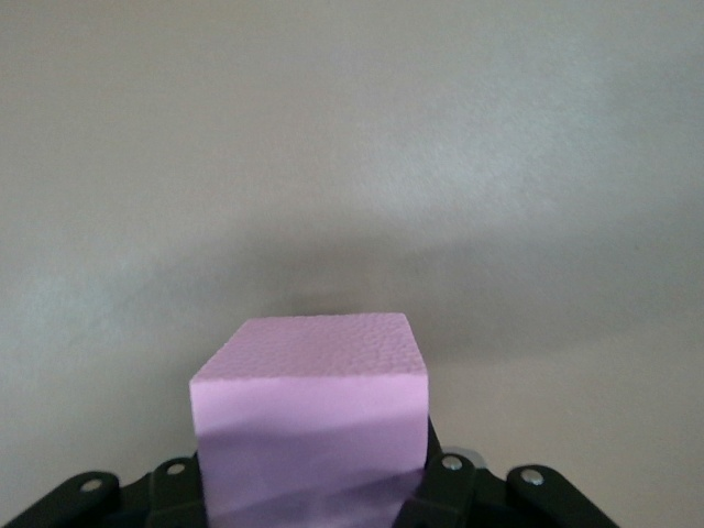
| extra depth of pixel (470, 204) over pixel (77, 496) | 132 millimetres |
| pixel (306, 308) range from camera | 246 millimetres |
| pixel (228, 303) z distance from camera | 249 millimetres |
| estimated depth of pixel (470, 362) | 241 millimetres |
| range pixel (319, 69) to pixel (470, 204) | 110 millimetres |
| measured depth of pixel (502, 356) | 240 millimetres |
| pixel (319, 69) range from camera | 230 millimetres |
